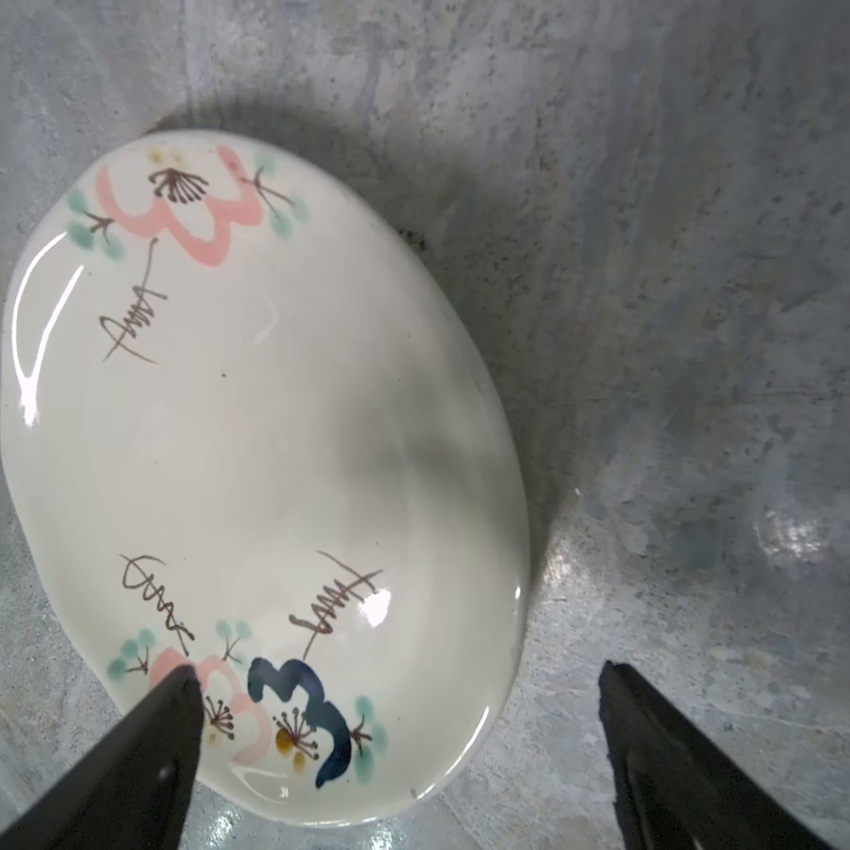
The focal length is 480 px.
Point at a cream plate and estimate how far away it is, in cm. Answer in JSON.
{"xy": [263, 473], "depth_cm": 15.7}
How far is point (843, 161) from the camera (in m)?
0.09
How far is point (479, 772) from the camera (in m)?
0.15
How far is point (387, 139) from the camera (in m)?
0.12
